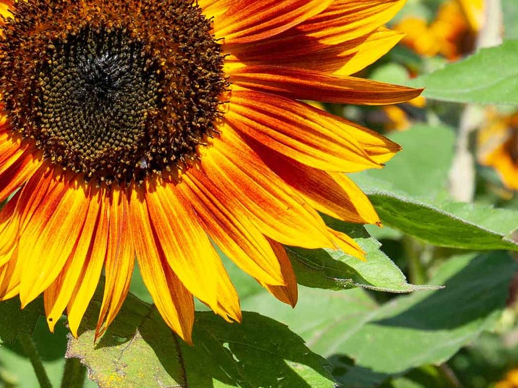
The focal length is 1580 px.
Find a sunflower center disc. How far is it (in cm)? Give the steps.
Position in the image: (111, 71)
Edge pixels: (9, 15), (213, 132)
Span in pixels = √((213 − 9)² + (132 − 15)²) = 235 px
Real span ≈ 6.4 cm
Depth = focal length × real span ÷ span in pixels = 1580 × 6.4 ÷ 235 = 43.0 cm
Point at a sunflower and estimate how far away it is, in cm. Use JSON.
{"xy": [117, 61], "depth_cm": 43.4}
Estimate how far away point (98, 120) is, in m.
0.426
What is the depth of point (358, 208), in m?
0.386
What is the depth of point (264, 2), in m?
0.411
